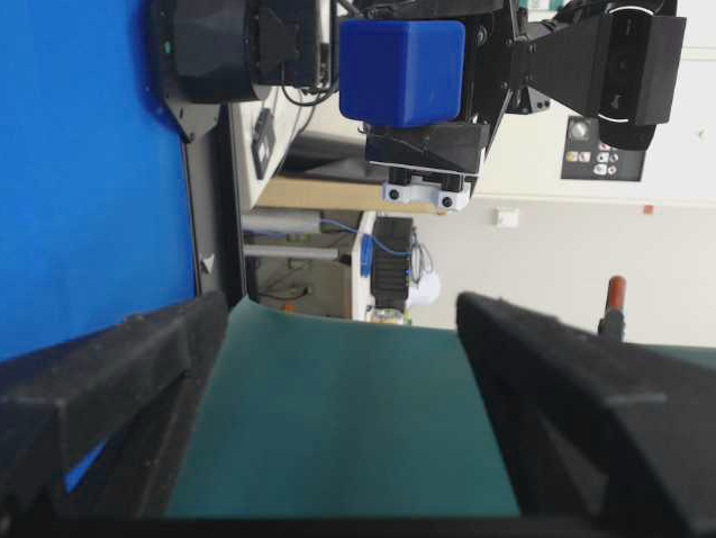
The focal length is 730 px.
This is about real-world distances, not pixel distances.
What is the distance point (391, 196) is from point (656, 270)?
2.536 m

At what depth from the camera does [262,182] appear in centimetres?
121.6

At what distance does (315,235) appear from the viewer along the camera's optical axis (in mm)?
2406

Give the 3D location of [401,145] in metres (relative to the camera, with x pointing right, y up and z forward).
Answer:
(0.022, 0.061, 0.365)

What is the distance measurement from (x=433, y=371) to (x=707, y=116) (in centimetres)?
193.2

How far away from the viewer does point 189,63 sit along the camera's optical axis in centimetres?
71.4

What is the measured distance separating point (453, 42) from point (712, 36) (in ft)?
7.836

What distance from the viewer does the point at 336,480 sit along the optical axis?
72.5cm

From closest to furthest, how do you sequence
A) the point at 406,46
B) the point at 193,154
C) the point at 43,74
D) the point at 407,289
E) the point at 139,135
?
the point at 406,46
the point at 43,74
the point at 139,135
the point at 193,154
the point at 407,289

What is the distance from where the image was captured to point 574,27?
38.5cm

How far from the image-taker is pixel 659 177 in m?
2.452

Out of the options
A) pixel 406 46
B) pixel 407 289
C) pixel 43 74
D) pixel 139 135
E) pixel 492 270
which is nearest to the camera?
pixel 406 46

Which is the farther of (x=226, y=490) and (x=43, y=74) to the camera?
(x=226, y=490)

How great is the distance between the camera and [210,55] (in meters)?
0.711

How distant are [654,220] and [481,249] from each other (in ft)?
2.035

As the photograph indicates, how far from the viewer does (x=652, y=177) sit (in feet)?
8.051

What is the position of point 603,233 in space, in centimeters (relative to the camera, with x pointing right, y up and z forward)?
(89.1, 12.9, 266.9)

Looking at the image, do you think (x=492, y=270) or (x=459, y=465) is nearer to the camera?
(x=459, y=465)

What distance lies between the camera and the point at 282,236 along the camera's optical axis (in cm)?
243.0

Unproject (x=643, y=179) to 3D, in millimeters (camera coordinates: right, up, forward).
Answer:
(955, 299, 2458)

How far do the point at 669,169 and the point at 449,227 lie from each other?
2.527 feet

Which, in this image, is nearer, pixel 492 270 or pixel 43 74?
pixel 43 74

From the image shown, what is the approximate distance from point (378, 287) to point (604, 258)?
3.063 feet
